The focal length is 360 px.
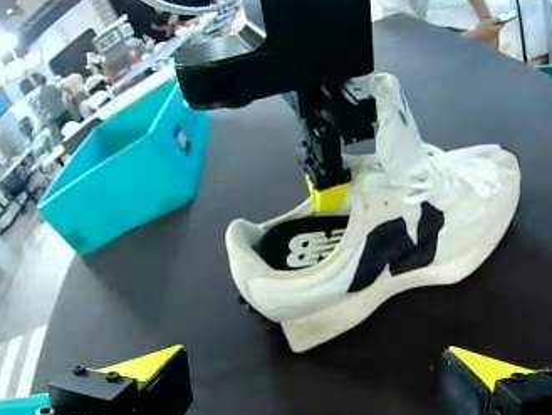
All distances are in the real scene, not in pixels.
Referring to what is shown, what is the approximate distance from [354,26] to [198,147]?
57.3cm

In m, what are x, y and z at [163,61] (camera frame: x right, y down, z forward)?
(-1.048, -1.320, 2.935)

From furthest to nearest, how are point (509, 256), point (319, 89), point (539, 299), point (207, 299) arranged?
1. point (207, 299)
2. point (509, 256)
3. point (539, 299)
4. point (319, 89)

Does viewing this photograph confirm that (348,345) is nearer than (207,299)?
Yes

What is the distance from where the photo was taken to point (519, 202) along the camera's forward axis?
0.305 meters

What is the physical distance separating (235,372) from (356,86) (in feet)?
0.890

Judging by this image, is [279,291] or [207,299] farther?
[207,299]

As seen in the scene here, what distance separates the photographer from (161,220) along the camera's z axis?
0.595 m

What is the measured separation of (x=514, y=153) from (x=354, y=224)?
266 mm

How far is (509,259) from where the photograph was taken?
10.57 inches

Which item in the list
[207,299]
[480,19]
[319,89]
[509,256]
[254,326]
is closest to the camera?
[319,89]

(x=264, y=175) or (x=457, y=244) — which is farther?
(x=264, y=175)

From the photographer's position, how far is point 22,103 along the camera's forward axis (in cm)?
488.4

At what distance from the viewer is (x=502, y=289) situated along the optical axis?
0.253 metres

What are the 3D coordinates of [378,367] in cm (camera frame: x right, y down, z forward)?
(8.1, 13.0, 25.9)

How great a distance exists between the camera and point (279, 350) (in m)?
0.313

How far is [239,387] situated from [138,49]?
20.560 feet

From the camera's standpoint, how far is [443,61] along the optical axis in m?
0.608

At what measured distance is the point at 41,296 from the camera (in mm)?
2411

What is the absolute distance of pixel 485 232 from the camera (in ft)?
0.855

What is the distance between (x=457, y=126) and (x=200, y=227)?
399 millimetres

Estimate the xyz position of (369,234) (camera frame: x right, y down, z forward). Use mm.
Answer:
(67, 19, 248)

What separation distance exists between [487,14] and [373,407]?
1.572 metres
